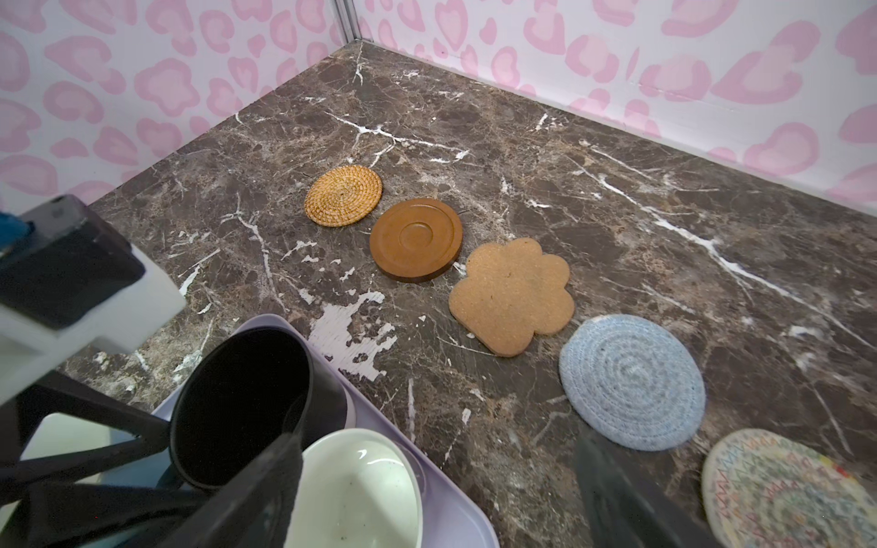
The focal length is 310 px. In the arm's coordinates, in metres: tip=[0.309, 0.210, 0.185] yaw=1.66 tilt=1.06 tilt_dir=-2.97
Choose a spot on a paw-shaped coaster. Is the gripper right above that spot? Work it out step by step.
Paw-shaped coaster: at (509, 301)
Spot straight below the gripper: (462, 474)
Error right in the picture ≈ 0.053 m
Error up in the picture ≈ 0.136 m
Picture right, in the arm's axes = (cos(yaw), sin(yaw)) = (cos(1.66), sin(1.66)) = (-0.089, 0.996)
Picture up, in the arm's axes = (-sin(yaw), cos(yaw)) = (-0.996, -0.089)
Move = error right × picture right + error up × picture up = 0.053 × (-0.089, 0.996) + 0.136 × (-0.996, -0.089) = (-0.140, 0.041) m
Goal = tip + move = (0.309, 0.210) + (-0.140, 0.041) = (0.169, 0.251) m
Length of the move = √((-0.140)² + 0.041²) = 0.146 m
Lined up (within 0.02 m)? 0.146 ≥ 0.02, so no
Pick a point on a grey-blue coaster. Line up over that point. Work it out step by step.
Grey-blue coaster: at (631, 379)
Spot straight below the gripper: (462, 474)
Error right in the picture ≈ 0.144 m
Error up in the picture ≈ 0.061 m
Picture right, in the arm's axes = (cos(yaw), sin(yaw)) = (cos(1.66), sin(1.66)) = (-0.089, 0.996)
Picture up, in the arm's axes = (-sin(yaw), cos(yaw)) = (-0.996, -0.089)
Move = error right × picture right + error up × picture up = 0.144 × (-0.089, 0.996) + 0.061 × (-0.996, -0.089) = (-0.074, 0.138) m
Goal = tip + move = (0.309, 0.210) + (-0.074, 0.138) = (0.235, 0.348) m
Length of the move = √((-0.074)² + 0.138²) = 0.157 m
Lined up before the move (within 0.02 m)? 0.157 ≥ 0.02, so no
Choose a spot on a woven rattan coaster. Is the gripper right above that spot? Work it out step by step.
Woven rattan coaster: at (342, 198)
Spot straight below the gripper: (462, 474)
Error right in the picture ≈ -0.144 m
Error up in the picture ≈ 0.296 m
Picture right, in the arm's axes = (cos(yaw), sin(yaw)) = (cos(1.66), sin(1.66)) = (-0.089, 0.996)
Picture up, in the arm's axes = (-sin(yaw), cos(yaw)) = (-0.996, -0.089)
Move = error right × picture right + error up × picture up = -0.144 × (-0.089, 0.996) + 0.296 × (-0.996, -0.089) = (-0.282, -0.170) m
Goal = tip + move = (0.309, 0.210) + (-0.282, -0.170) = (0.027, 0.040) m
Length of the move = √((-0.282)² + (-0.170)²) = 0.329 m
Lined up (within 0.02 m)? 0.329 ≥ 0.02, so no
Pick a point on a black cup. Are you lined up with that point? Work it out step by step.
Black cup: at (257, 383)
Spot straight below the gripper: (462, 474)
Error right in the picture ≈ -0.151 m
Error up in the picture ≈ 0.055 m
Picture right, in the arm's axes = (cos(yaw), sin(yaw)) = (cos(1.66), sin(1.66)) = (-0.089, 0.996)
Picture up, in the arm's axes = (-sin(yaw), cos(yaw)) = (-0.996, -0.089)
Move = error right × picture right + error up × picture up = -0.151 × (-0.089, 0.996) + 0.055 × (-0.996, -0.089) = (-0.041, -0.155) m
Goal = tip + move = (0.309, 0.210) + (-0.041, -0.155) = (0.268, 0.055) m
Length of the move = √((-0.041)² + (-0.155)²) = 0.160 m
Lined up (within 0.02 m)? 0.160 ≥ 0.02, so no
